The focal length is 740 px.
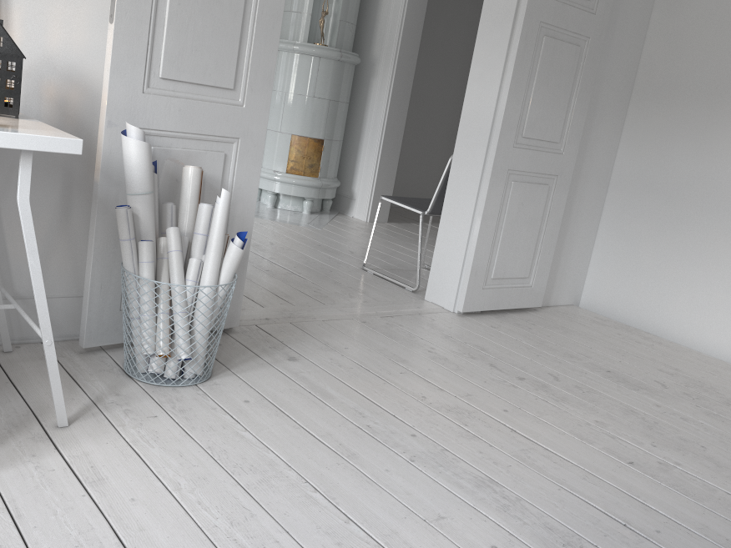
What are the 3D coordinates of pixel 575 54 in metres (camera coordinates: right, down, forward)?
(1.07, -1.12, 3.79)

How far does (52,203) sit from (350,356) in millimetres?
1234

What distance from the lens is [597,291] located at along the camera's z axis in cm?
450

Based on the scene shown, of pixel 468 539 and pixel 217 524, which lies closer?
pixel 217 524

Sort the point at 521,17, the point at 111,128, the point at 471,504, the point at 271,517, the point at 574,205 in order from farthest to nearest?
the point at 574,205
the point at 521,17
the point at 111,128
the point at 471,504
the point at 271,517

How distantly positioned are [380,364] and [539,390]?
633 mm

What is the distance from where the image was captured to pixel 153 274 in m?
2.33

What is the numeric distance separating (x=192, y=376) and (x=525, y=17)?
2.29 m

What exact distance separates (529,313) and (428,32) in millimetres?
3975

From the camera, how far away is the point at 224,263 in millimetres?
2444

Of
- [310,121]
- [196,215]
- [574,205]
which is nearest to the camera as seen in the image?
[196,215]

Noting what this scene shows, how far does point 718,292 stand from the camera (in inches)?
155

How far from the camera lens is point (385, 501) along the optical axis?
1.90m

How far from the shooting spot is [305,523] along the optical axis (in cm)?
174

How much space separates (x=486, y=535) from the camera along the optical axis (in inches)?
72.3

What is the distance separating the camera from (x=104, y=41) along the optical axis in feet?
7.80

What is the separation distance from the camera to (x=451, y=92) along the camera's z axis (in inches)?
299

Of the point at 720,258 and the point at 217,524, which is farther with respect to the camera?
the point at 720,258

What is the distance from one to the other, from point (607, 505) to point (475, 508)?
16.3 inches

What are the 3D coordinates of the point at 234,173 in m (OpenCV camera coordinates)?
(-0.49, -0.37, 2.73)

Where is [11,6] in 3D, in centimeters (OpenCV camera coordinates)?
(-106, -80, 218)

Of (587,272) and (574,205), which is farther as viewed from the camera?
(587,272)

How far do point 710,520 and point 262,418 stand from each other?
1.32 m
